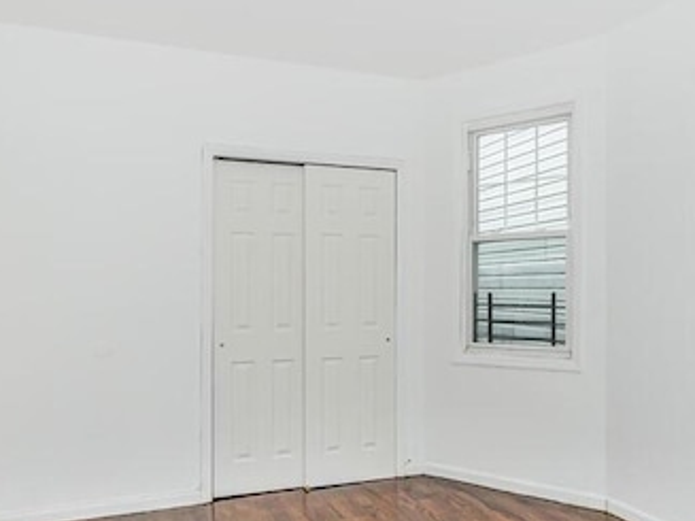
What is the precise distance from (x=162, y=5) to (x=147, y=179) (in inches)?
36.0

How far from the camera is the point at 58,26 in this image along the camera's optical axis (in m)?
3.58

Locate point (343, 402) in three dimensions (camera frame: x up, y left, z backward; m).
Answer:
(-0.91, 0.02, -4.11)

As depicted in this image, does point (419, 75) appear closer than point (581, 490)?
No

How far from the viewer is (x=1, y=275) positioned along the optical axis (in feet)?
11.4

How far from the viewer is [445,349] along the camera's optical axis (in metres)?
4.14

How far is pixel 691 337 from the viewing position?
117 inches

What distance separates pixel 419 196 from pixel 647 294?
1605 mm

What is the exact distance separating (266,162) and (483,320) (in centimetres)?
164

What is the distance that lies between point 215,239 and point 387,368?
1353mm

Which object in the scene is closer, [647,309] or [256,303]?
[647,309]

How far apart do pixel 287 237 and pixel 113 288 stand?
3.39 ft

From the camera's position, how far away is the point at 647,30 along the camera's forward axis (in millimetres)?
3320

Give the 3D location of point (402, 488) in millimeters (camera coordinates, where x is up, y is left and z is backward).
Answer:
(-1408, -347, -3945)

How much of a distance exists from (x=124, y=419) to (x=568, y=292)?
8.41 feet

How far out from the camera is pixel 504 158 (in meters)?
4.03

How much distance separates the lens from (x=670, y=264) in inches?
123

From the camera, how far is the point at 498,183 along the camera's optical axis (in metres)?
4.05

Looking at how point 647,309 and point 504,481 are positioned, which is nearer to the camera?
point 647,309

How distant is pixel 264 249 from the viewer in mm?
4005

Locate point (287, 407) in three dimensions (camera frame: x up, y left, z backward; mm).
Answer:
(-907, 356, -4005)
